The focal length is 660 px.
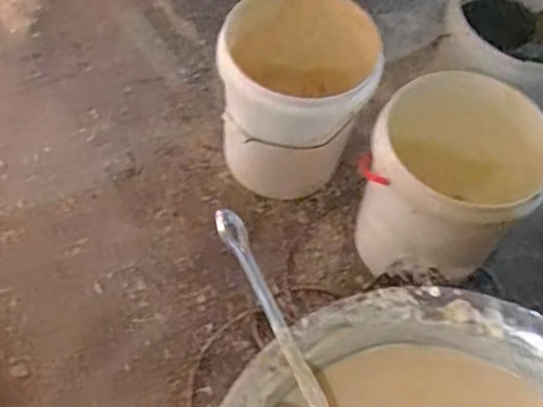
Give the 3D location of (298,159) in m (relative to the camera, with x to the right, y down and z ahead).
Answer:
(0.056, -0.090, 1.356)

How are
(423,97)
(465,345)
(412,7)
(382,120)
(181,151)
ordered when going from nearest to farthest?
(465,345) → (382,120) → (423,97) → (181,151) → (412,7)

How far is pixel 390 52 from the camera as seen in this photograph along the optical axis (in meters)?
1.590

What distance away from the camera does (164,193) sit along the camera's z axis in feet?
4.717

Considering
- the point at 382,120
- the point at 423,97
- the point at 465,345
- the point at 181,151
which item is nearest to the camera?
the point at 465,345

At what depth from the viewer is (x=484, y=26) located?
129.8 cm

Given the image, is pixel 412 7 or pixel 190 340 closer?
pixel 190 340

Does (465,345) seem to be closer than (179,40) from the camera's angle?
Yes

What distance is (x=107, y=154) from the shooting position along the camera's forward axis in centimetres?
147.4

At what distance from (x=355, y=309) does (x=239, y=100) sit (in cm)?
69.1

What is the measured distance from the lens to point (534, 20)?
1.261 m

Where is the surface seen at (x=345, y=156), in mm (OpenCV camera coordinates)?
(173, -109, 1545)

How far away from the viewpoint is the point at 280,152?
1.340 meters

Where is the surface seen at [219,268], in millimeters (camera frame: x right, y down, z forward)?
(-108, 133, 1362)

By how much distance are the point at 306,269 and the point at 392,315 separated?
743 millimetres

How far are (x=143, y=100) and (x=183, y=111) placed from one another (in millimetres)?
99

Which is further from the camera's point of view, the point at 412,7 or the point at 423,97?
the point at 412,7

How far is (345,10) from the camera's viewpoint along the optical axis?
130.0 centimetres

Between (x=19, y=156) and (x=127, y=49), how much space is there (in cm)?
36.1

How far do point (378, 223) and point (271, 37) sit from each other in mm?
447

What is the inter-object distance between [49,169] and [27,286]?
0.846 feet

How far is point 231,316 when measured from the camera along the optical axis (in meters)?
1.325

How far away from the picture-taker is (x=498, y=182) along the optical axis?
1.281 m
